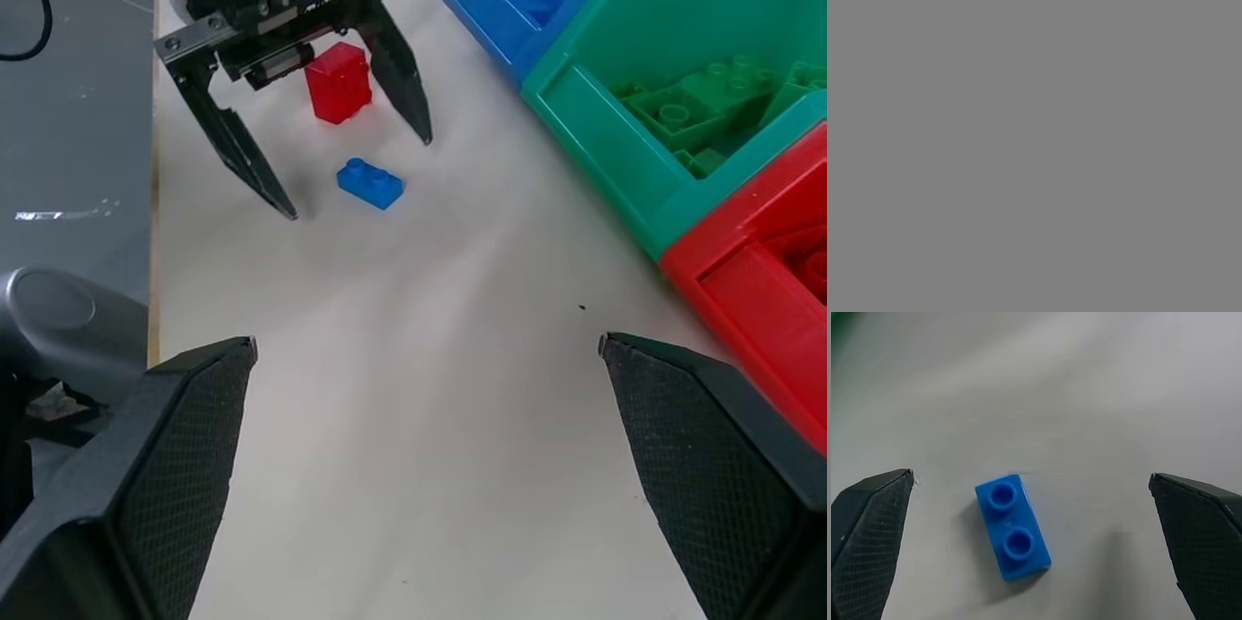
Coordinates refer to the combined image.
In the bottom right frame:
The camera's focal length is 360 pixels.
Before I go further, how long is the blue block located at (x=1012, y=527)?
around 3.5 centimeters
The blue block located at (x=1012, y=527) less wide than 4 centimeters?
Yep
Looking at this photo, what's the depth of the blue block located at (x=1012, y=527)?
Roughly 12.2 centimeters.
